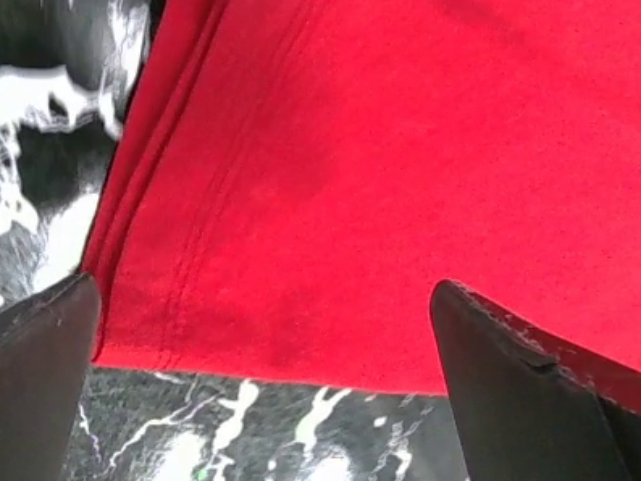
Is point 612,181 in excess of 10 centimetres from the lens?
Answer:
Yes
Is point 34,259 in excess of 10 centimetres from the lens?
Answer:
Yes
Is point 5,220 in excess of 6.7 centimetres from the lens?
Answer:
Yes
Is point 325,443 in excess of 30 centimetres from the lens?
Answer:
No
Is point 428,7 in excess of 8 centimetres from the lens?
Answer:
Yes
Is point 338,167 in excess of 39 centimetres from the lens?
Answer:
No
